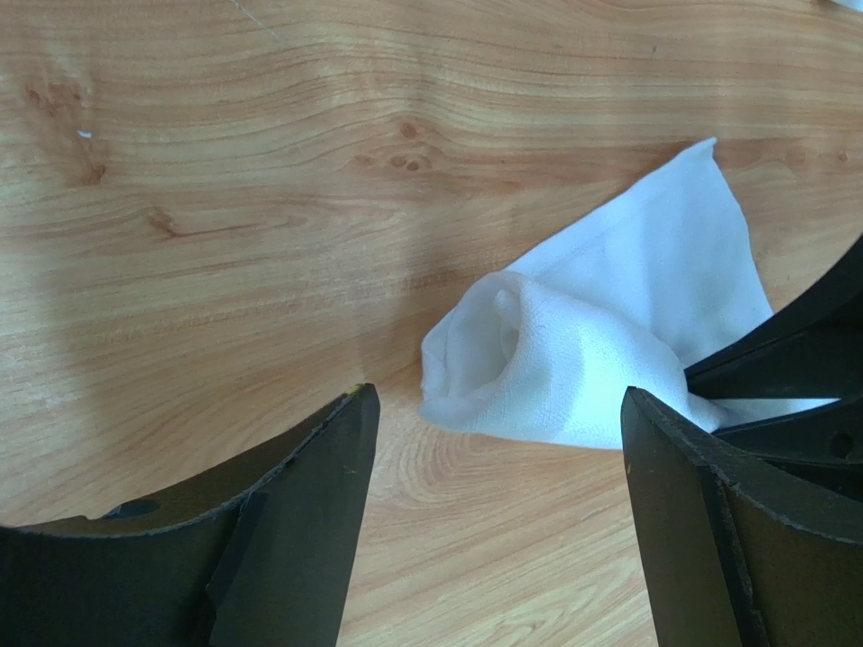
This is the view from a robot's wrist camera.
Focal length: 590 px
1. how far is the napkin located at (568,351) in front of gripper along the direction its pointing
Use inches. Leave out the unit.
1.1
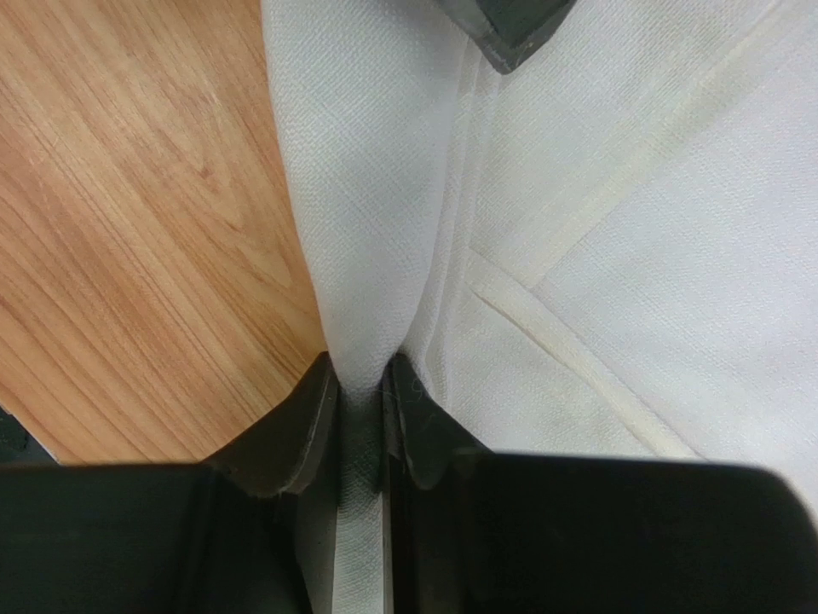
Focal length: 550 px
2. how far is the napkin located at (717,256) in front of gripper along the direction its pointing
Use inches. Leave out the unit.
1.3
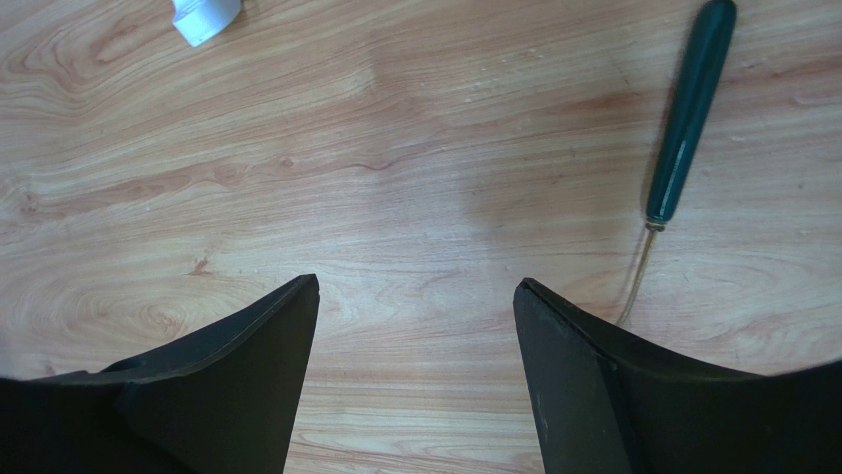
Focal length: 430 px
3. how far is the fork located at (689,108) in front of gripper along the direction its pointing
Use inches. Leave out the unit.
2.2
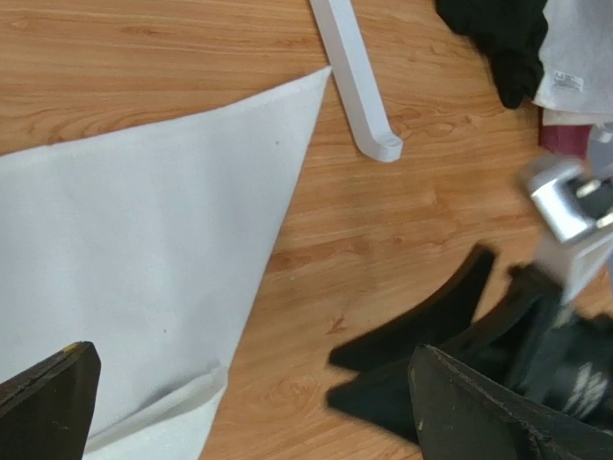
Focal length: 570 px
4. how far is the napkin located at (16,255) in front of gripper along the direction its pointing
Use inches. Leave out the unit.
5.7
